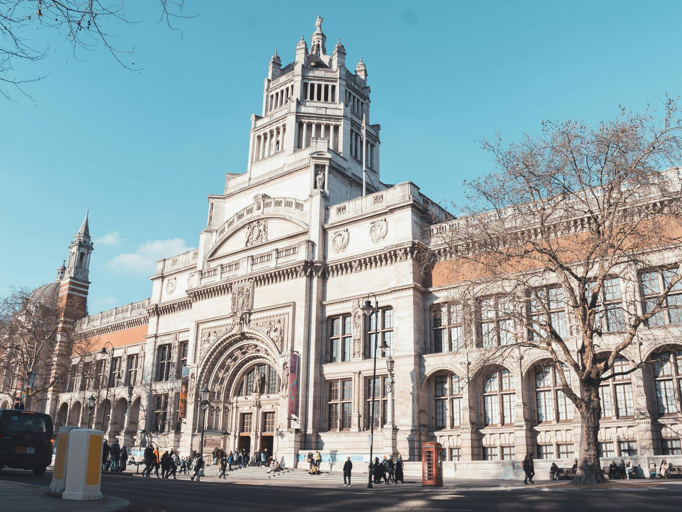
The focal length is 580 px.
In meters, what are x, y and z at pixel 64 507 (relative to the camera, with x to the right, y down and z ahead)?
(-5.07, 4.62, 10.67)

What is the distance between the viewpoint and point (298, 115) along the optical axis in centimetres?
5448

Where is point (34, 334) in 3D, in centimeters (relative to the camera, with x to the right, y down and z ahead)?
(-2892, 736, 5474)

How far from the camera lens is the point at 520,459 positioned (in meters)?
31.5

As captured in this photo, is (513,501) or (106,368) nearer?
(513,501)

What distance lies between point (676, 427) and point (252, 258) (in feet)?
99.6

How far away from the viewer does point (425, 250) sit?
125 feet

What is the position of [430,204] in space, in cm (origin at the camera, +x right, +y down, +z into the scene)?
(608, -352, 3998)

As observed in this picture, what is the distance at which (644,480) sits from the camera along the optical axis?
2433 cm

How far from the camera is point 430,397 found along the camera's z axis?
119ft

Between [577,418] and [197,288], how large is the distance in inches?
1238

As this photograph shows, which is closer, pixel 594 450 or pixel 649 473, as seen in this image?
pixel 594 450

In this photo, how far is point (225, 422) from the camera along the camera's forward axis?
45.8 m

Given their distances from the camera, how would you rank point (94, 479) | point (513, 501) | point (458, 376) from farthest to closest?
point (458, 376) > point (513, 501) > point (94, 479)

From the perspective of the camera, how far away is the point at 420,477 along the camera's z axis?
31.8m

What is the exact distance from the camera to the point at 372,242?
132ft

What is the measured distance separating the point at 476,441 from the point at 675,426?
407 inches

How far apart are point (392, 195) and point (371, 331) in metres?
9.40

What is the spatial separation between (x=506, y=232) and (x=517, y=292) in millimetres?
3962

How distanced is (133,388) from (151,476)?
23000 mm

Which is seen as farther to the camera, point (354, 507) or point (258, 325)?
point (258, 325)

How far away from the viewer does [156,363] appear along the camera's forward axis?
5407cm

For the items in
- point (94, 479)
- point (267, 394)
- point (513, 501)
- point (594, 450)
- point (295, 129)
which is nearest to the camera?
point (94, 479)
